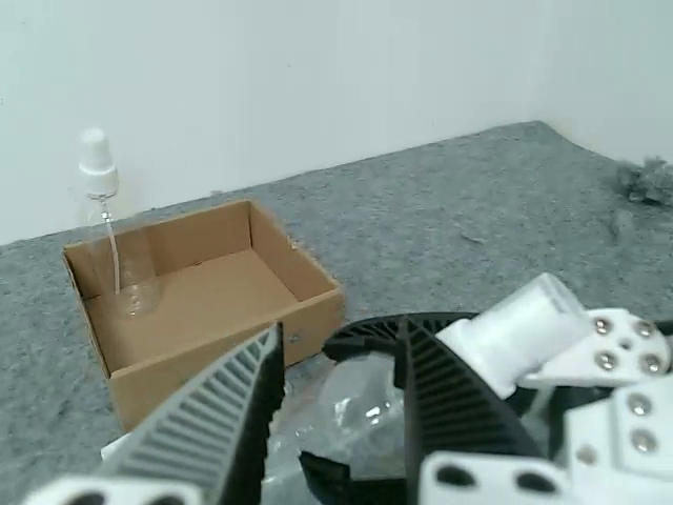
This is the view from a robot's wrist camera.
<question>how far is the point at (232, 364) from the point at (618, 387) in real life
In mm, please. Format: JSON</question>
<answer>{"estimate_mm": 99}</answer>
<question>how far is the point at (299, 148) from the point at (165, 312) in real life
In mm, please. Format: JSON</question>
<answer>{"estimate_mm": 280}</answer>
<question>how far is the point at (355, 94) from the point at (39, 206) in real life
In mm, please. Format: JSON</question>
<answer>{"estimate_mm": 363}</answer>
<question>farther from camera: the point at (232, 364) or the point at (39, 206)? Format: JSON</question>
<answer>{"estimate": "point at (39, 206)"}</answer>
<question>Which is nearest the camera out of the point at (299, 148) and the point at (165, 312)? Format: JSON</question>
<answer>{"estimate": "point at (165, 312)"}</answer>
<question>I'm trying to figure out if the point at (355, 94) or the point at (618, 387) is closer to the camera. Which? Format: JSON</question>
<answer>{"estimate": "point at (618, 387)"}</answer>
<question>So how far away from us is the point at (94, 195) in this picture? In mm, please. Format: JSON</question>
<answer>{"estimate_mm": 315}</answer>
